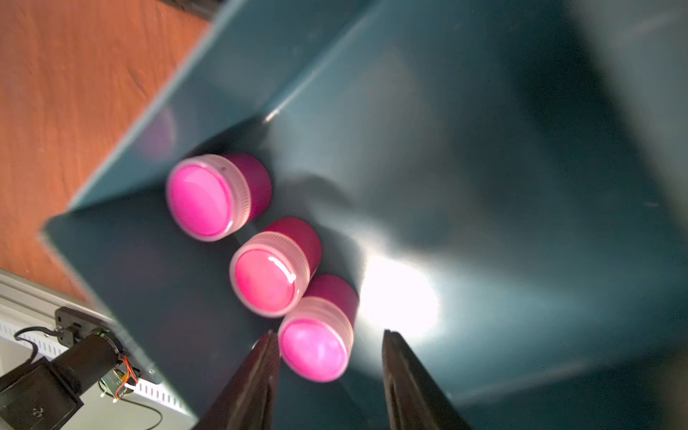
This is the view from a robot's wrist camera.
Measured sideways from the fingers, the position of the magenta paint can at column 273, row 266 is 28 mm left.
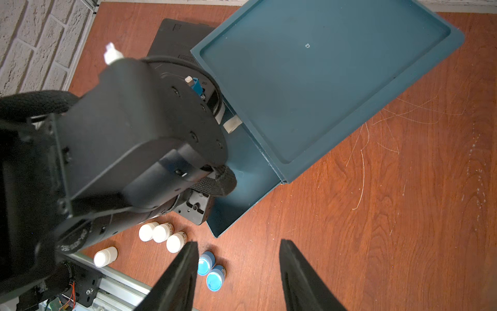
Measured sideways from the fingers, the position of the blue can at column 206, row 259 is 74 mm left.
